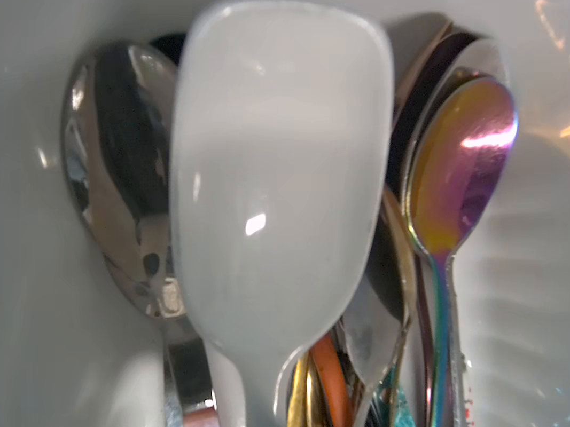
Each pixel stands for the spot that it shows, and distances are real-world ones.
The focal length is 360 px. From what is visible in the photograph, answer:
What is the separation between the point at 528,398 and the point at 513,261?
5.3 cm

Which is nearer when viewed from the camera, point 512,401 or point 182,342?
point 182,342

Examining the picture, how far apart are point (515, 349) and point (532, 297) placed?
0.021 meters

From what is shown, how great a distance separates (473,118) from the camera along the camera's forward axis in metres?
0.112

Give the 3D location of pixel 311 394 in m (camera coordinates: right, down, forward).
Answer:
(0.008, 0.052, 0.108)

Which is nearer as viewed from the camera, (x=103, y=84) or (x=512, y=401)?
(x=103, y=84)

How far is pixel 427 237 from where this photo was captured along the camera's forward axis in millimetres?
120

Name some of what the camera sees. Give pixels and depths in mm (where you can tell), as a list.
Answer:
- white plastic spoon (281, 166): 77 mm
- iridescent spoon (463, 161): 114 mm
- silver spoon (120, 178)

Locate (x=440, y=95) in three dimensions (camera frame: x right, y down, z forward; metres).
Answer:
(0.045, -0.031, 0.110)

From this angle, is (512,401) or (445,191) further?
(512,401)

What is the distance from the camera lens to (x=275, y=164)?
0.250ft

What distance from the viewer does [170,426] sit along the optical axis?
0.119 metres

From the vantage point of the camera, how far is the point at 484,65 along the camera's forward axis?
11.5 centimetres

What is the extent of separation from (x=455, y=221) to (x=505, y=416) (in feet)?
0.281

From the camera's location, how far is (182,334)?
110mm

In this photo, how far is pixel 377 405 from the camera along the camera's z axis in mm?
121

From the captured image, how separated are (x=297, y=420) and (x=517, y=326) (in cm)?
9.6

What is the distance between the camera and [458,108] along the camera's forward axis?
4.33 inches
